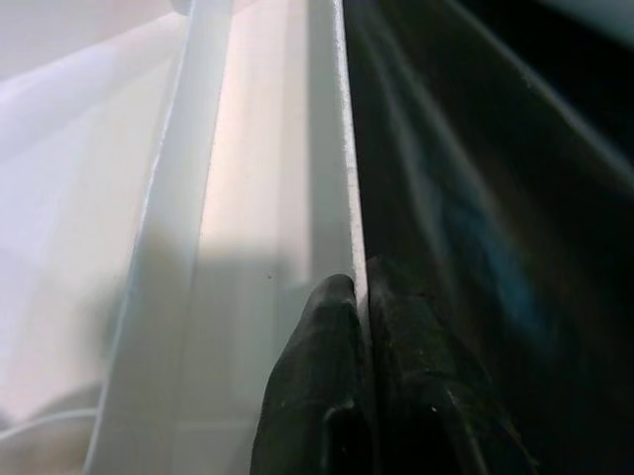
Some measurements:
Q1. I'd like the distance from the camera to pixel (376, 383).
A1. ~68mm

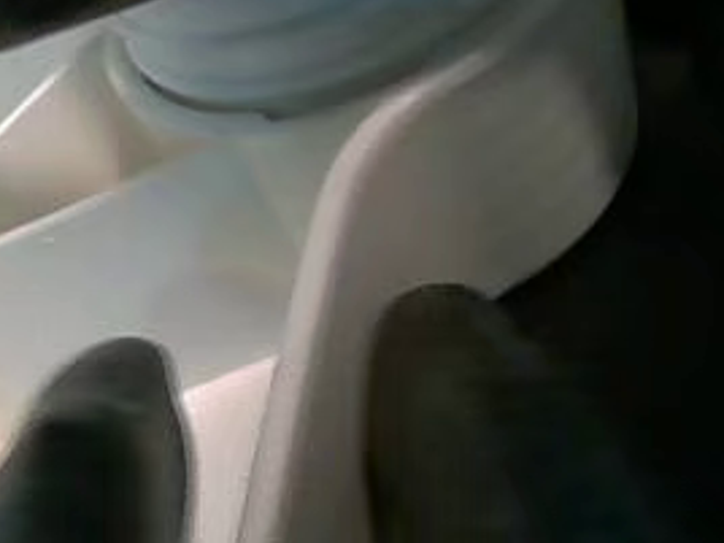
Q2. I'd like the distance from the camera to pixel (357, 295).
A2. ~97mm

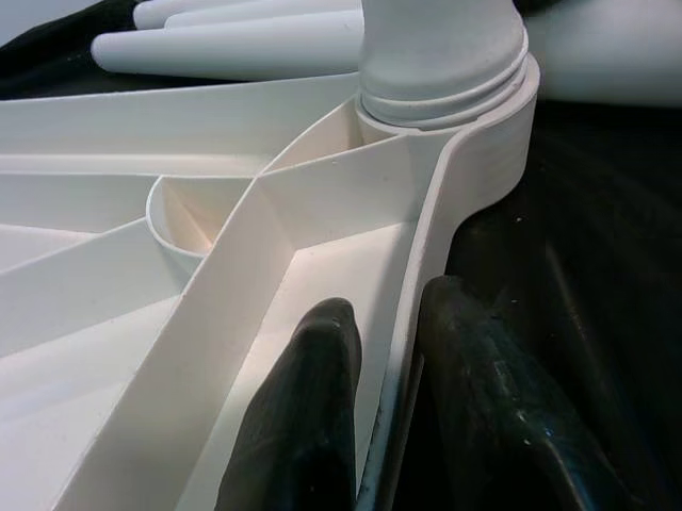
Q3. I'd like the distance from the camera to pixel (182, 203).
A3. ~176mm

